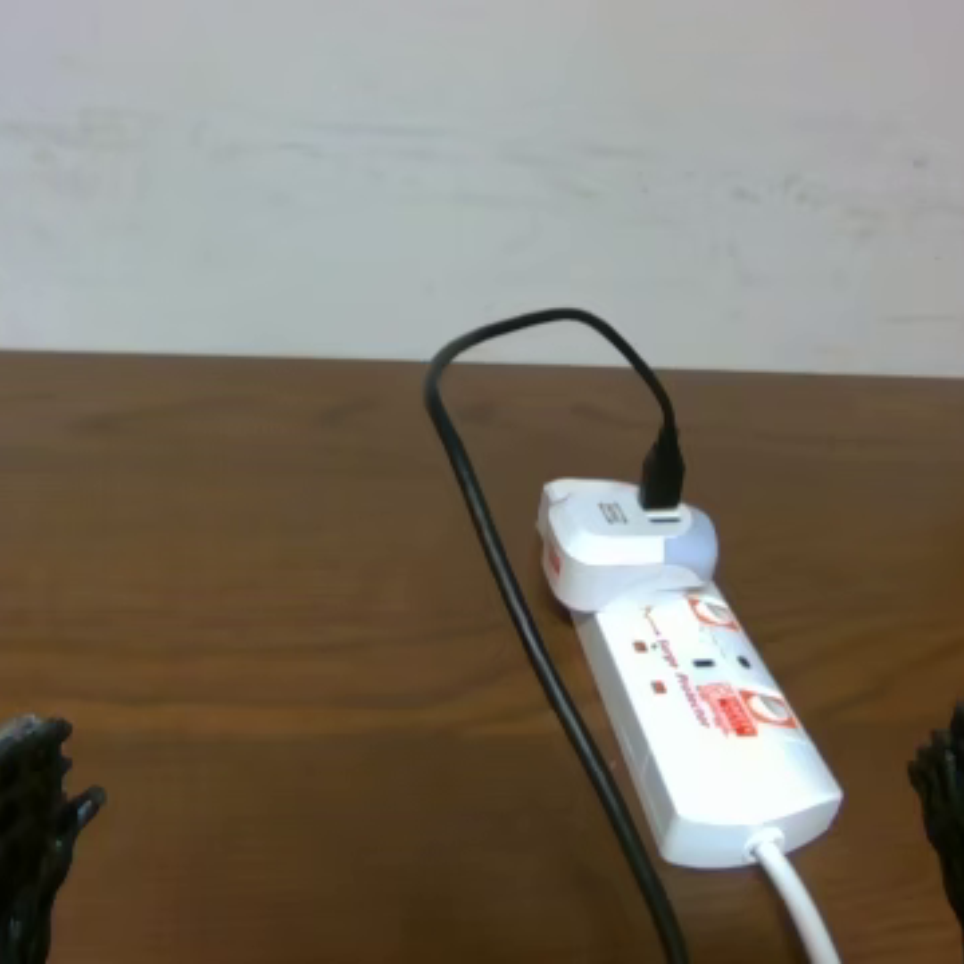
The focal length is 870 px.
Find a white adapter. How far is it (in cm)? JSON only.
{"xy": [737, 788], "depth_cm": 28.0}
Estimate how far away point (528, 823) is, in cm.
29.0
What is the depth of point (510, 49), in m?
0.537
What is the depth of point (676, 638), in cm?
34.2
